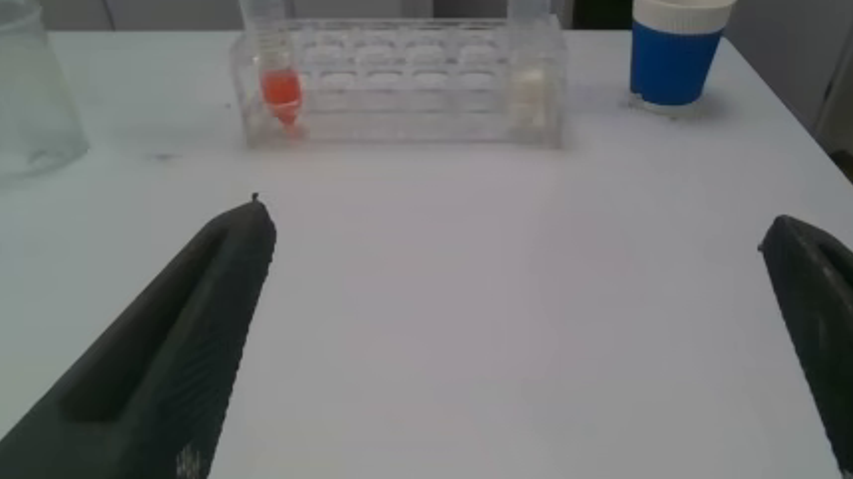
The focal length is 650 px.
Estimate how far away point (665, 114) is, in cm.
52.4
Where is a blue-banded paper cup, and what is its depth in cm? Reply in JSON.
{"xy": [682, 4], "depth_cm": 51.0}
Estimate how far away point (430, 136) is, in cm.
48.5
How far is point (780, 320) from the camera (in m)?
0.35
